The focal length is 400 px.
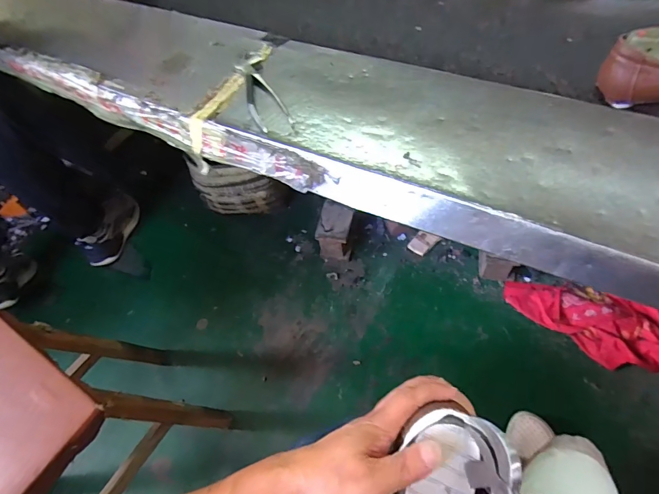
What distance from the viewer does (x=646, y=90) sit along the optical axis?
54.1 cm

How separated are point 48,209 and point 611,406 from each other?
1.626m

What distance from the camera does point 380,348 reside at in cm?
108.0

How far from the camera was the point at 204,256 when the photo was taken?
132.1cm

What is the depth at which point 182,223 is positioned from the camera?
1.382m

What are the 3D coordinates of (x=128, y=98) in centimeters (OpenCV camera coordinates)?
(-31.7, -23.4, 63.7)

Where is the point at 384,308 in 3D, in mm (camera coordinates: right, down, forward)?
(158, 175, 1152)

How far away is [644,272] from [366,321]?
2.586 feet

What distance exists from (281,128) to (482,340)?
809 millimetres

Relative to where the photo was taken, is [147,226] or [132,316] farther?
[147,226]

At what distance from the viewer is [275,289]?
1226 millimetres

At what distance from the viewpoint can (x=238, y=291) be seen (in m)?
1.238

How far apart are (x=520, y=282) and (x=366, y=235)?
467 millimetres

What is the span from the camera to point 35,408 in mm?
562

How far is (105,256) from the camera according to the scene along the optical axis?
4.195ft

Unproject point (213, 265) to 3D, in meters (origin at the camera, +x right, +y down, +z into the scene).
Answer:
(-0.376, 0.059, 1.303)

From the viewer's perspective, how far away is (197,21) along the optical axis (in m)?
0.716

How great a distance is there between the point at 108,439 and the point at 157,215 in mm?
706

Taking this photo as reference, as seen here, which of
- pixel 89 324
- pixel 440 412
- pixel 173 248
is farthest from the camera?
pixel 173 248

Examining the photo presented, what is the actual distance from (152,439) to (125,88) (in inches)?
25.56

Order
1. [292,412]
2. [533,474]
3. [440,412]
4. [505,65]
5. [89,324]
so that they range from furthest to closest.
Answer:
1. [89,324]
2. [292,412]
3. [505,65]
4. [533,474]
5. [440,412]

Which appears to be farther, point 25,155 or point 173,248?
point 173,248
